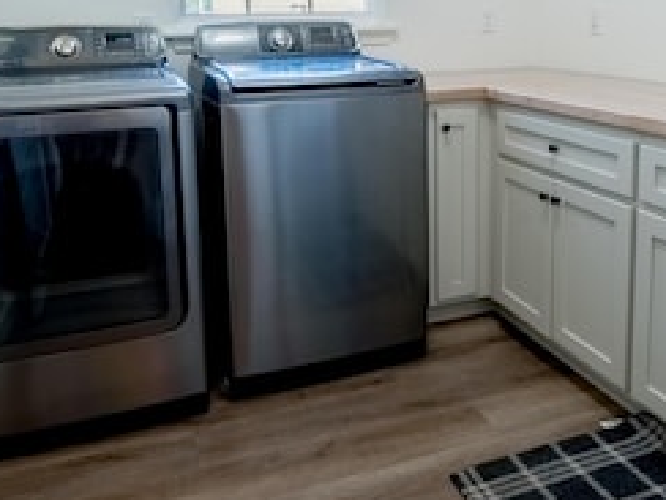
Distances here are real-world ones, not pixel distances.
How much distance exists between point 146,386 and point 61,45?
109 centimetres

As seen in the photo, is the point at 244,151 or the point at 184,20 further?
the point at 184,20

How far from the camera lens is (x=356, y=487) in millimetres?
1853

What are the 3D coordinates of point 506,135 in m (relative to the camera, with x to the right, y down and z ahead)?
(0.60, -0.41, 2.32)

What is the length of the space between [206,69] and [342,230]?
2.22ft

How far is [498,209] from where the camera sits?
96.7 inches

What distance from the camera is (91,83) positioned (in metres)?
1.96

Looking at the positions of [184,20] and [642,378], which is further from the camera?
[184,20]

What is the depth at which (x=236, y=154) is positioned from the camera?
1996mm

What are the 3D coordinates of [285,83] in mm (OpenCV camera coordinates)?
(-134, -497, 1967)

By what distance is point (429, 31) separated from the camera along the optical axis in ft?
9.10

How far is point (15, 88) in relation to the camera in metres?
1.89

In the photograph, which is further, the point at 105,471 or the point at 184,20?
the point at 184,20

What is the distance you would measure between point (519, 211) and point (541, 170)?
0.21m

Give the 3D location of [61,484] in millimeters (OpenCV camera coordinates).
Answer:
(-674, 559, 1934)

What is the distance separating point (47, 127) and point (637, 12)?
199cm

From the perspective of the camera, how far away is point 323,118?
203cm

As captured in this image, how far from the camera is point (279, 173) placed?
6.71 ft

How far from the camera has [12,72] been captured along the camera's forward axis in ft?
7.04

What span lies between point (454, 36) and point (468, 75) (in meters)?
0.19

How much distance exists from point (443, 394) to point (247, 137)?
99cm
